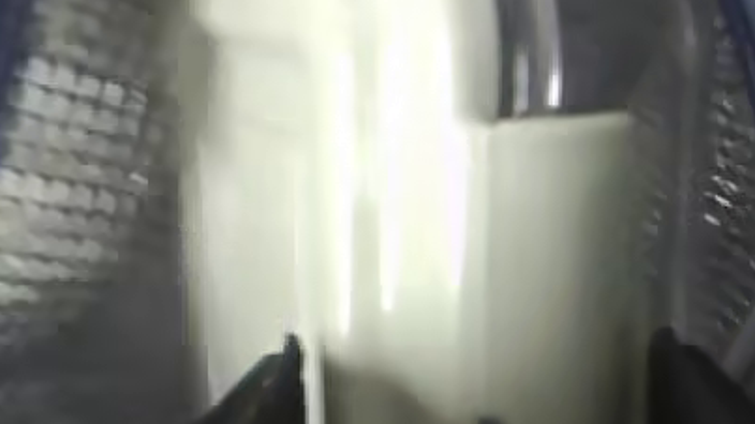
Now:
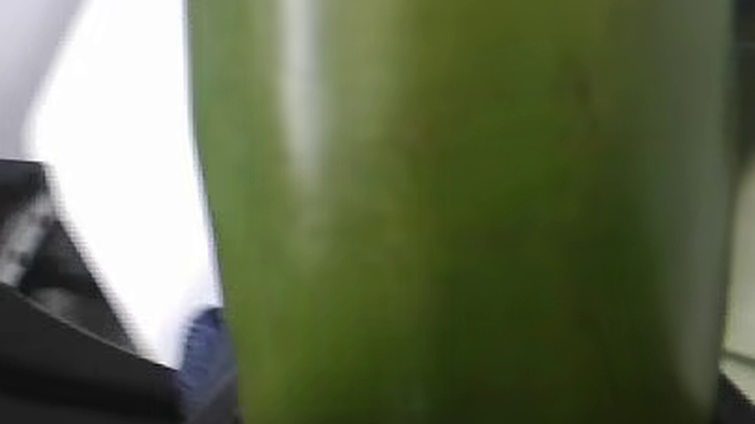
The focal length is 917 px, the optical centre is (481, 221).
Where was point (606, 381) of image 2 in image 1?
moved
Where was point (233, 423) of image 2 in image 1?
on the gripper
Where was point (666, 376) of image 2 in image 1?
on the gripper
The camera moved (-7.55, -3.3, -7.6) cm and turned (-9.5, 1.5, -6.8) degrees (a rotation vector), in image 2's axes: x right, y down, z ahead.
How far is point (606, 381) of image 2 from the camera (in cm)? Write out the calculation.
Same point in image 1: it moved, so can't triangulate
Depth by eye ~ 8.1 cm
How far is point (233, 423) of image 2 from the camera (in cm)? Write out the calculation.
Same point in image 1: it moves with the camera, so can't triangulate
Depth by eye ~ 9.7 cm
